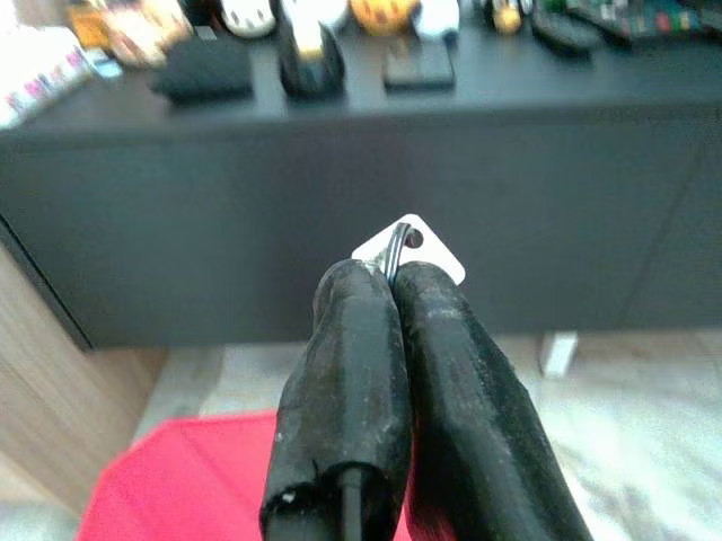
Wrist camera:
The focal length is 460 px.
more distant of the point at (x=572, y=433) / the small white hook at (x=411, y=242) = point at (x=572, y=433)
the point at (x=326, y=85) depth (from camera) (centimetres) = 48.3
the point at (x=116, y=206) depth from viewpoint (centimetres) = 51.4
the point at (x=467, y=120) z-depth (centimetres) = 45.4
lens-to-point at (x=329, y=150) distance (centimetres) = 47.2
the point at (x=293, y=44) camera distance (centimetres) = 46.4
